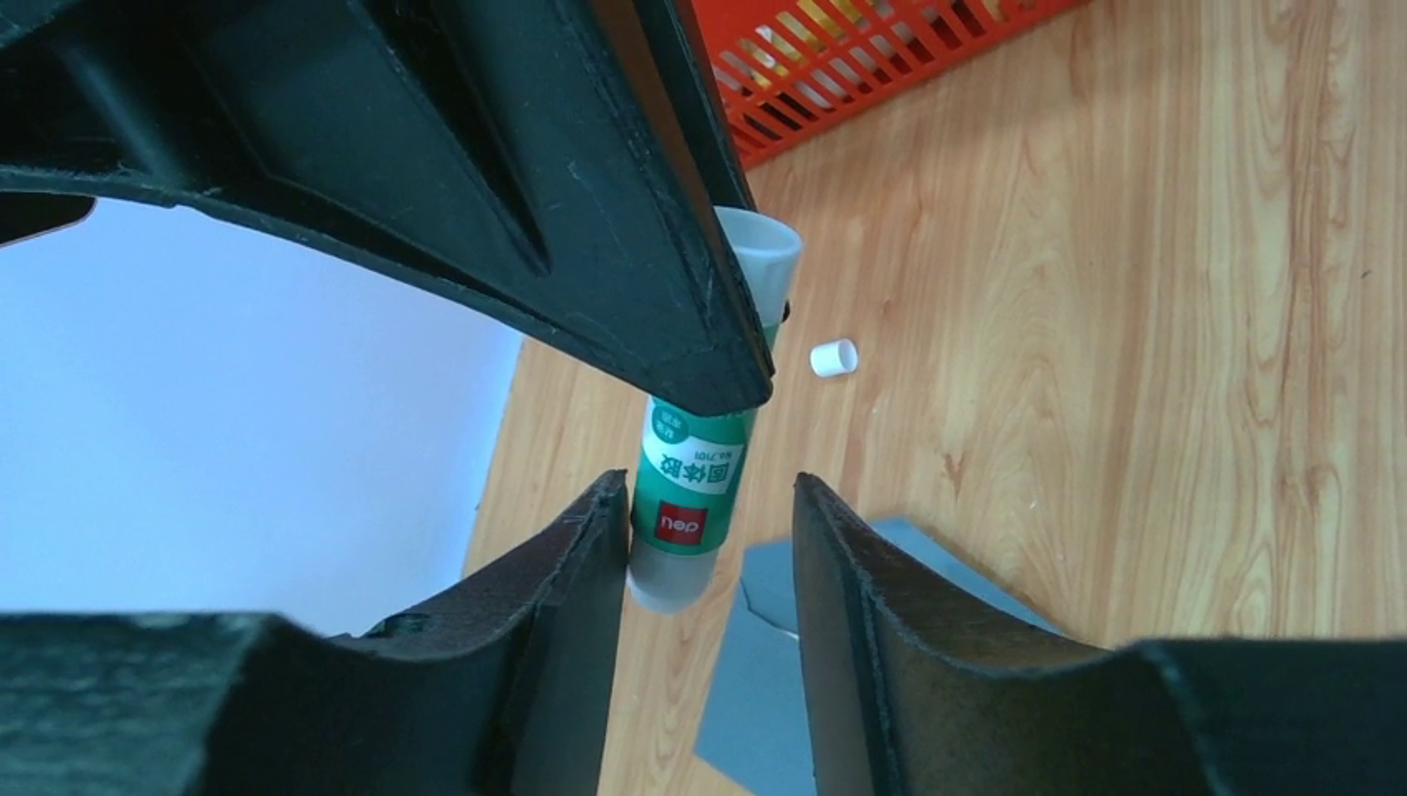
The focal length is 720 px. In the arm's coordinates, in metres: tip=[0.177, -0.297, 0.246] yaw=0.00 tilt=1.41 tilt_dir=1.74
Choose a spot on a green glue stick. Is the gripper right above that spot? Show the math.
Green glue stick: at (691, 446)
Spot straight below the gripper: (1114, 619)
Error right in the image ≈ 0.020 m, after correcting for the viewing angle (in raw pixels, the point is left of the landing spot)
Error up in the image ≈ -0.003 m
Image right, in the arm's axes = (cos(yaw), sin(yaw)) = (cos(0.00), sin(0.00)) = (1.000, 0.000)
Image up, in the arm's axes = (-sin(yaw), cos(yaw)) = (0.000, 1.000)
Move = error right * image right + error up * image up = 0.020 * (1.000, 0.000) + (-0.003) * (0.000, 1.000) = (0.020, -0.003) m
New position = tip + move = (0.177, -0.297) + (0.020, -0.003) = (0.197, -0.300) m
Length of the move = sqrt(0.020^2 + (-0.003)^2) = 0.02022 m
Lined up (within 0.02 m)? 0.02022 >= 0.02, so no
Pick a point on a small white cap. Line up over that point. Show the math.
Small white cap: at (666, 576)
Spot straight below the gripper: (1114, 619)
Error right in the image ≈ -0.002 m
Error up in the image ≈ -0.019 m, after correcting for the viewing angle (in raw pixels, the point is above the landing spot)
Image right, in the arm's axes = (cos(yaw), sin(yaw)) = (cos(0.00), sin(0.00)) = (1.000, 0.000)
Image up, in the arm's axes = (-sin(yaw), cos(yaw)) = (0.000, 1.000)
Move = error right * image right + error up * image up = -0.002 * (1.000, 0.000) + (-0.019) * (0.000, 1.000) = (-0.002, -0.019) m
New position = tip + move = (0.177, -0.297) + (-0.002, -0.019) = (0.175, -0.316) m
Length of the move = sqrt((-0.002)^2 + (-0.019)^2) = 0.019 m
Already lined up (within 0.02 m)? 0.019 < 0.02, so yes
